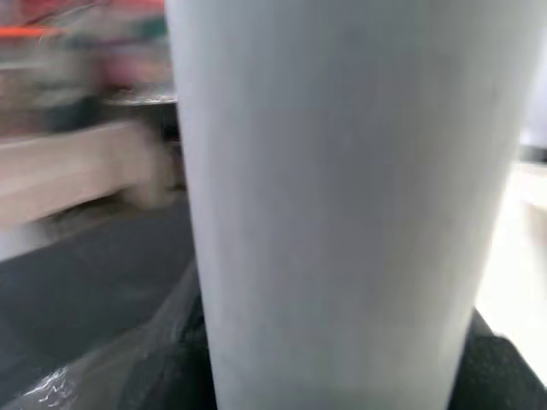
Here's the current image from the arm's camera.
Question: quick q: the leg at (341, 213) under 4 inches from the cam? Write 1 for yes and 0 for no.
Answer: 1

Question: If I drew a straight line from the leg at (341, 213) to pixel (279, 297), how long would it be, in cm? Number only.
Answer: 1.8

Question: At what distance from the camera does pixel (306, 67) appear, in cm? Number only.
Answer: 4.1

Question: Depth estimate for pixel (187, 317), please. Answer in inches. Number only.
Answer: 2.4

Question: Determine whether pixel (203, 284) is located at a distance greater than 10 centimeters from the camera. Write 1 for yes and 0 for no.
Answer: 0

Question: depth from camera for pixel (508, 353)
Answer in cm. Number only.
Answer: 6.0

